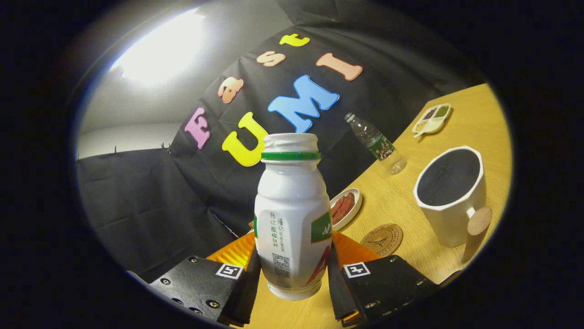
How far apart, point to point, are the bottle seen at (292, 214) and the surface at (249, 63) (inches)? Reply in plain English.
The surface at (249, 63) lies at a distance from the bottle seen at (292, 214) of about 49.2 inches.
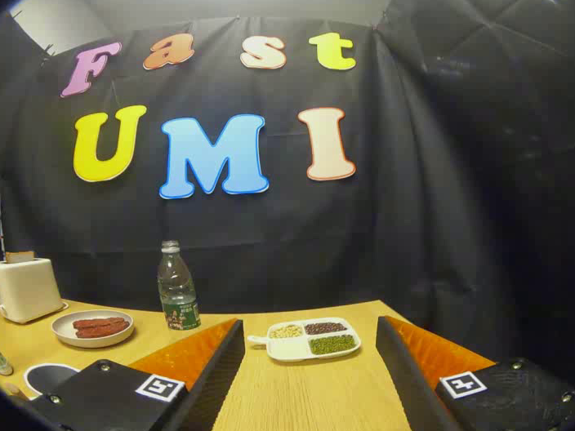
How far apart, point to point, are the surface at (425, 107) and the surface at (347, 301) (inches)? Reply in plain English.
The surface at (347, 301) lies at a distance from the surface at (425, 107) of about 32.3 inches.
